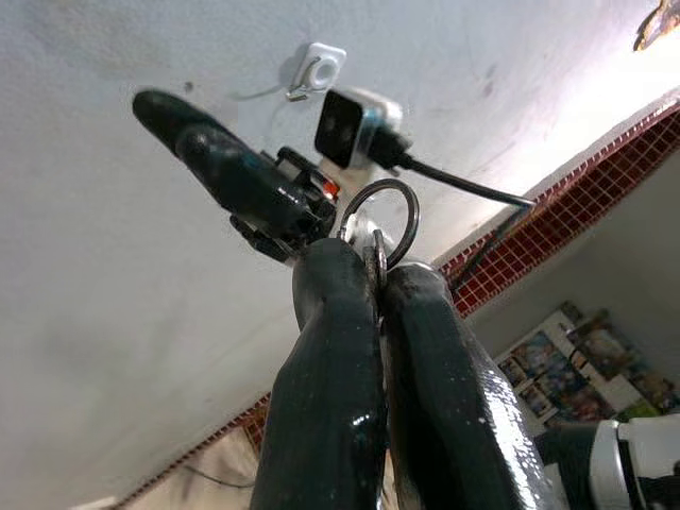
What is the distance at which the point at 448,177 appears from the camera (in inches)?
9.39

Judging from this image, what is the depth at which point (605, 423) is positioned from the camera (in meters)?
0.299

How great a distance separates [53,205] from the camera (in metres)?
0.341

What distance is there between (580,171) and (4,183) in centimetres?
106.9

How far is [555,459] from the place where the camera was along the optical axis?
29.1 cm

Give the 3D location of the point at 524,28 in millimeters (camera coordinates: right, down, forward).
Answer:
(225, -283, 538)

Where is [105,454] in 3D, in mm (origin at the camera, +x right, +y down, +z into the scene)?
(-485, 407, 868)

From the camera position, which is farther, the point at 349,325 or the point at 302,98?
the point at 302,98

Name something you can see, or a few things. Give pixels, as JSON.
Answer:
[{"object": "key ring", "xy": [380, 217]}]

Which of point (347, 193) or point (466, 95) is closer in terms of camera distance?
point (347, 193)

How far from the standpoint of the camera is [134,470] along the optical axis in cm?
105.8

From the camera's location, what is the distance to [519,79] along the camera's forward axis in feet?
2.102

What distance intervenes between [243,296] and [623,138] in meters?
0.937

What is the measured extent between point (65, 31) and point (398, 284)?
0.278 meters

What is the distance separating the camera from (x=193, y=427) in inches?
41.77

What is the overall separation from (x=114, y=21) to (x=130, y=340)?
42.5 cm

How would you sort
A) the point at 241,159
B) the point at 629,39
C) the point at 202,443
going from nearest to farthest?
the point at 241,159
the point at 629,39
the point at 202,443

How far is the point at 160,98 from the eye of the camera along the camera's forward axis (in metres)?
0.201
